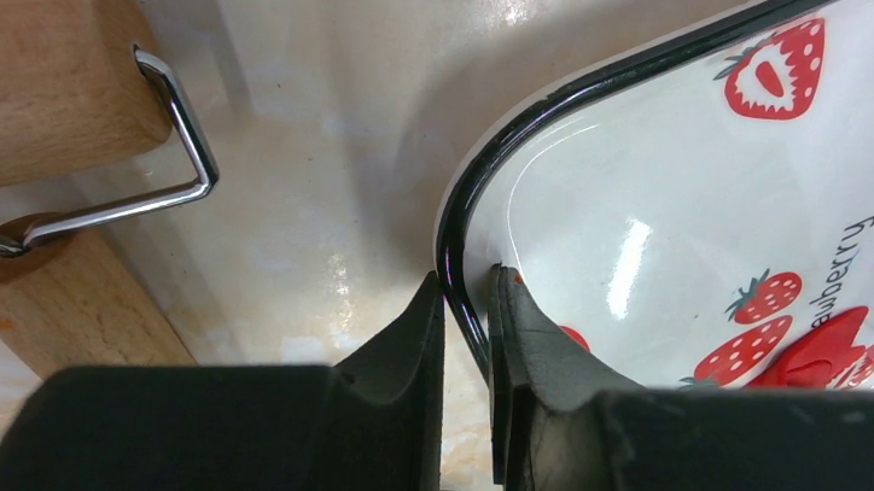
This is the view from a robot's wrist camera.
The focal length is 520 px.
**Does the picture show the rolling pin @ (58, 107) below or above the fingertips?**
Above

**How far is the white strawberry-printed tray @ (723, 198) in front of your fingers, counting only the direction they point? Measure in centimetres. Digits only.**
3.1

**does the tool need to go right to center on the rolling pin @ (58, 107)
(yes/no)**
No

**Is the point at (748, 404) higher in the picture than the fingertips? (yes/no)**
No

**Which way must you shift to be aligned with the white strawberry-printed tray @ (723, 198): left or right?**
right

